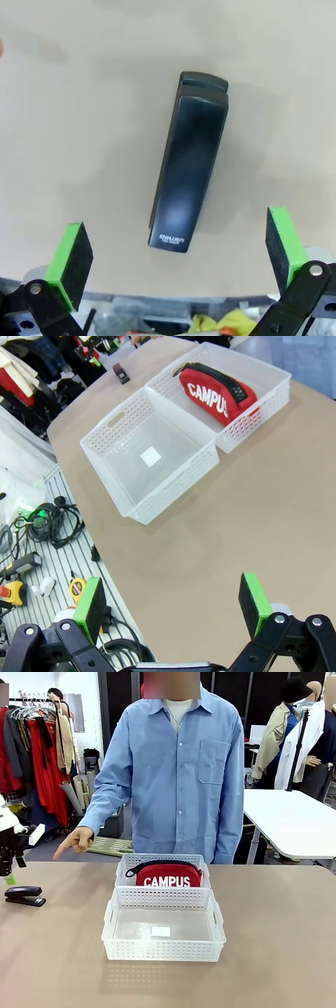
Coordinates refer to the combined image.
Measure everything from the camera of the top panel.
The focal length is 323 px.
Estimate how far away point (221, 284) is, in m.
0.256
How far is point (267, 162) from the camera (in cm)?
22.7
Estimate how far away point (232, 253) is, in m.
0.248
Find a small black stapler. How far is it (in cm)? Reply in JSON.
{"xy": [189, 161], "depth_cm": 18.2}
